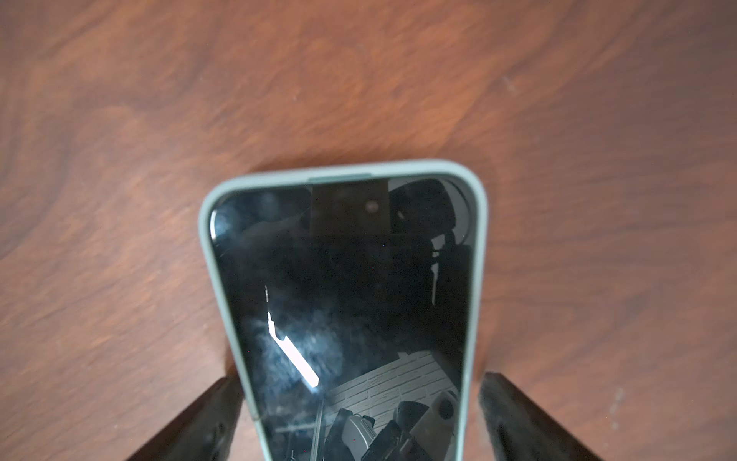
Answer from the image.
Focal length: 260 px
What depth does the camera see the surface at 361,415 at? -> approx. 91 mm
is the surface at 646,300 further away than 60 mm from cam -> yep
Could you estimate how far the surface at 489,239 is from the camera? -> approx. 83 mm
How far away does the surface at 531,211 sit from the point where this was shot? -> approx. 81 mm
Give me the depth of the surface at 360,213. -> approx. 72 mm
